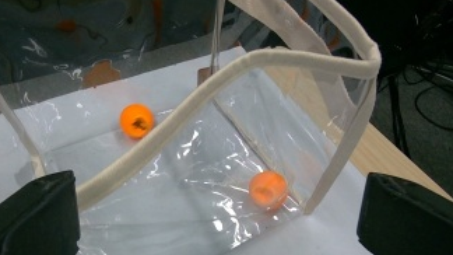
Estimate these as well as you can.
Side to side, the width of the orange ping-pong ball located at (267, 185) is about 1.5 inches.
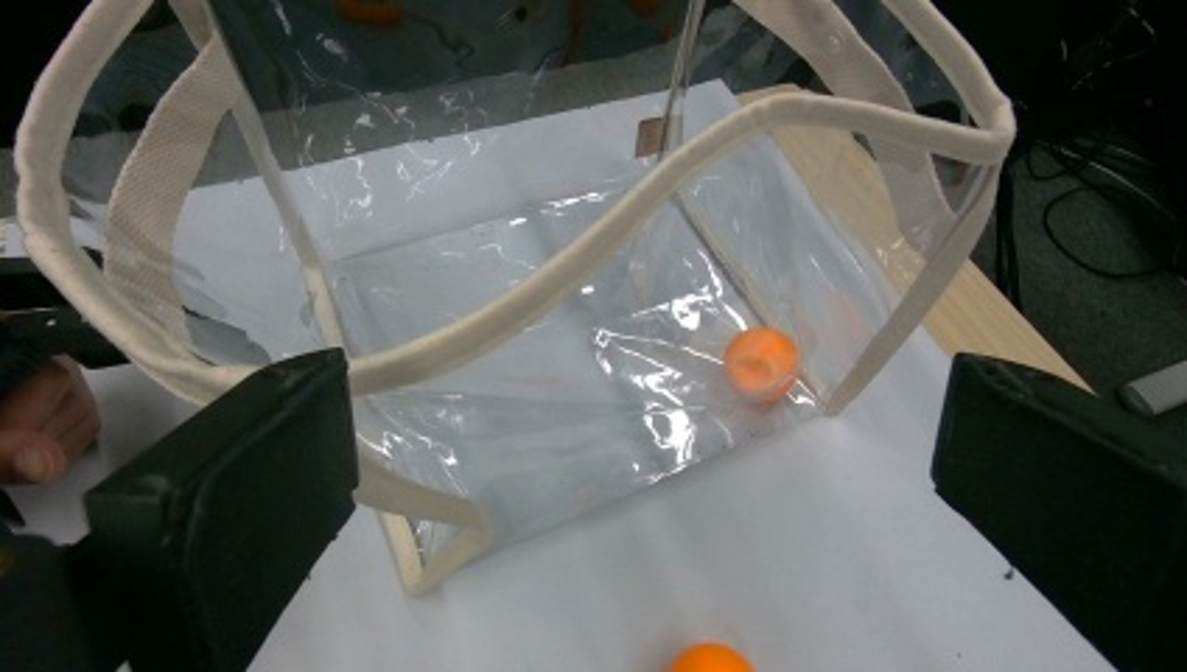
Side to side, the width of the orange printed ping-pong ball located at (760, 351) is about 1.4 inches.
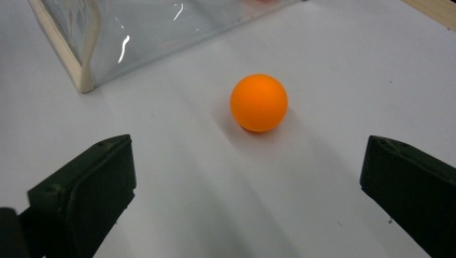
Side to side, the width of the orange ball is about 1.5 inches.
